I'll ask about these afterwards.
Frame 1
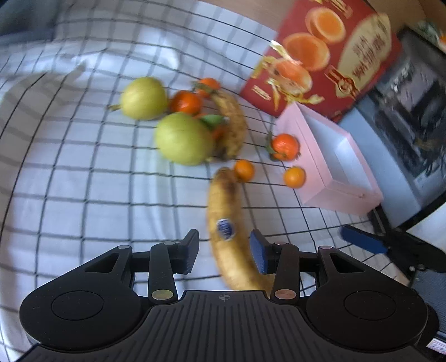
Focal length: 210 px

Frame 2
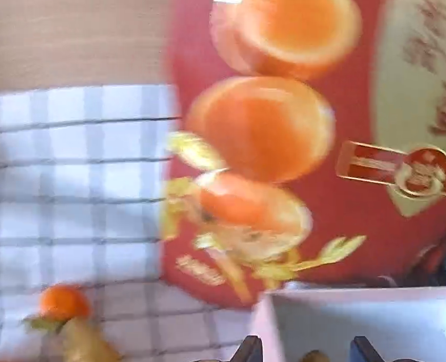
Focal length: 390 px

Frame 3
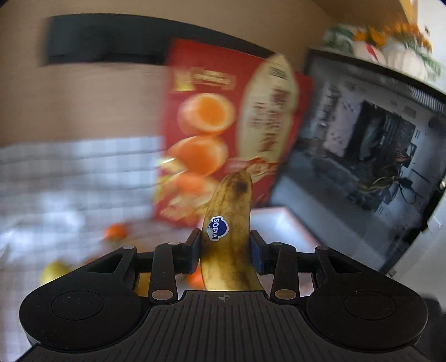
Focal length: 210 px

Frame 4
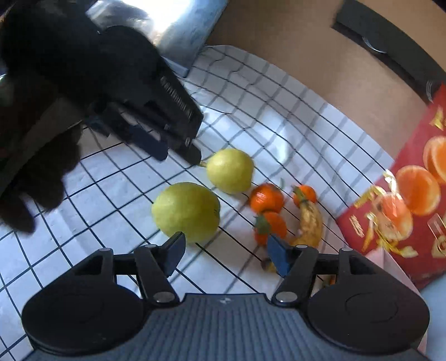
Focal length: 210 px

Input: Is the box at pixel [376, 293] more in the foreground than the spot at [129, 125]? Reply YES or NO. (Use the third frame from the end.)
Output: YES.
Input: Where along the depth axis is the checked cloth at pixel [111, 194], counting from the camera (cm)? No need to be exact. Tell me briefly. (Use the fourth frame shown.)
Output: 21 centimeters from the camera.
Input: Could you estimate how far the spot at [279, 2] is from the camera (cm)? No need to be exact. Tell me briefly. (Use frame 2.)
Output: Maybe 21 centimeters.
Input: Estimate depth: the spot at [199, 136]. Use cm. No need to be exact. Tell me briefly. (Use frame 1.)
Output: Estimated at 22 centimeters.
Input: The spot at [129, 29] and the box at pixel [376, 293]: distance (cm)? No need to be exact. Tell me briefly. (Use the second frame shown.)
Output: Straight line: 28 centimeters.
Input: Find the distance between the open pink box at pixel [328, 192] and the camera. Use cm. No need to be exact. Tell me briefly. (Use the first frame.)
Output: I'd estimate 28 centimeters.
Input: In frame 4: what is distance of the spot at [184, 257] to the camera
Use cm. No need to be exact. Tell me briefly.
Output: It's about 20 centimeters away.
